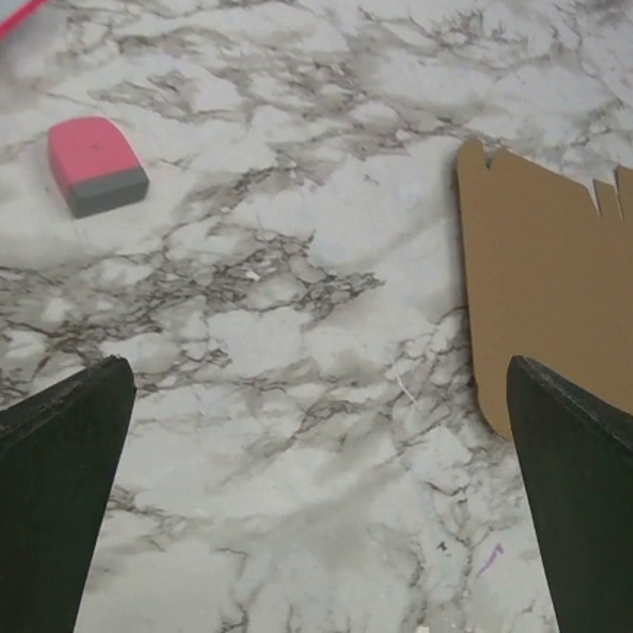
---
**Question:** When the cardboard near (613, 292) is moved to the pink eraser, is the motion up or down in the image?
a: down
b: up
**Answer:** b

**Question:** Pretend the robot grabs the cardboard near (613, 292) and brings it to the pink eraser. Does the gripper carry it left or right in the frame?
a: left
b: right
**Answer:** a

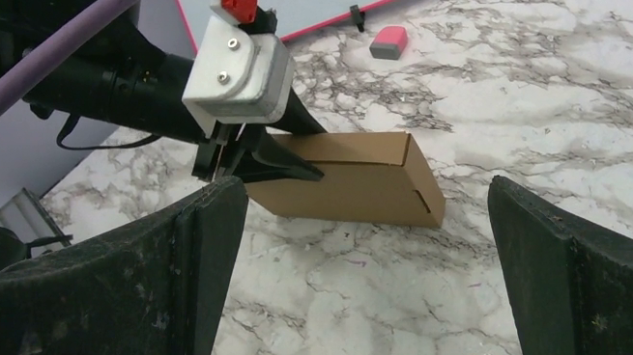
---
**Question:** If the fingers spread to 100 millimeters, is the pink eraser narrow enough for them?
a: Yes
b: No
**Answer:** a

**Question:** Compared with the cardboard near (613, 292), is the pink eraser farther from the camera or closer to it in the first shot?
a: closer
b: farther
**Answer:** a

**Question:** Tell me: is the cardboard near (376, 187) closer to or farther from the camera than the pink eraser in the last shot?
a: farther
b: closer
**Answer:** b

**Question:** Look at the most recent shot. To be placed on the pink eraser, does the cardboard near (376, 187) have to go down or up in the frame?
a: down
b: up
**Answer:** b

